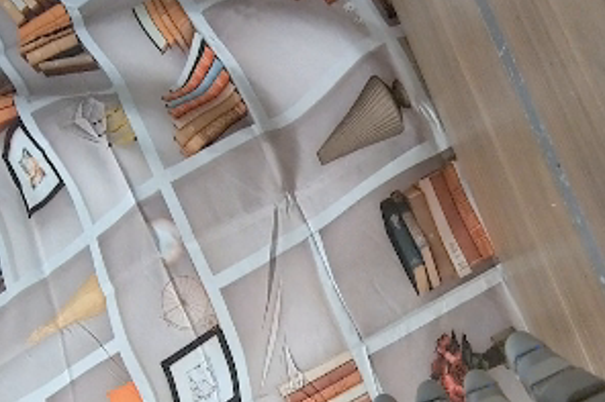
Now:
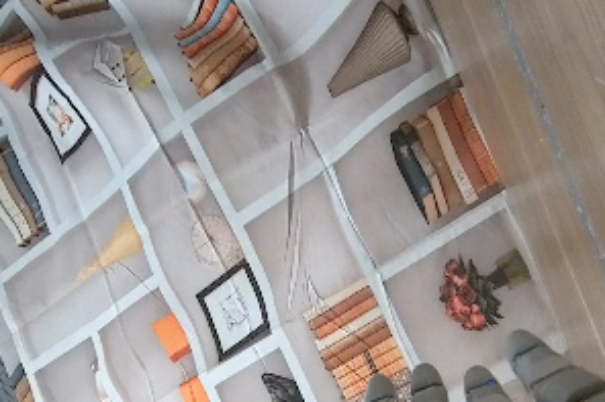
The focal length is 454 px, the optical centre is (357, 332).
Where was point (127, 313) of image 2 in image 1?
[81, 379]
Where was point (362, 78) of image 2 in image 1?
[354, 147]
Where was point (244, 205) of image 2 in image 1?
[222, 267]
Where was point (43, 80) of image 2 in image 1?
[19, 132]
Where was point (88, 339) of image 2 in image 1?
out of view
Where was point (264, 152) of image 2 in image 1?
[247, 213]
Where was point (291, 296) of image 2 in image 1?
[266, 369]
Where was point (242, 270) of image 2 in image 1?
[214, 337]
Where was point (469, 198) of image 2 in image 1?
[462, 272]
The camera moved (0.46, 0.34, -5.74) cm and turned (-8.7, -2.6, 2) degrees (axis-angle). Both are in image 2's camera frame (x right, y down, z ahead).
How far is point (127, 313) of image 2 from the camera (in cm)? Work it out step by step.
Same point in image 1: (81, 379)
Lens distortion: small
Corrected for the turn = (81, 379) rotated by (8.7, 2.6, -2) degrees = (110, 319)
Parallax in x = 110 - 127 = -17 px
Pixels from centre = 110 - 357 = -247 px
Depth = (focal length * move right - pixels from centre * move ahead) / parallax = (454 * 0.46 - (-247) * (-5.74)) / (-17) = (208.84 - 1417.78) / (-17) = -1208.94 / (-17) = 71.1 cm
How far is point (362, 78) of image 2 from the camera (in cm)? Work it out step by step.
Same point in image 1: (354, 147)
Lens distortion: small, but non-square pixels can throw off triangulation
Estimated depth ~ 61.3 cm
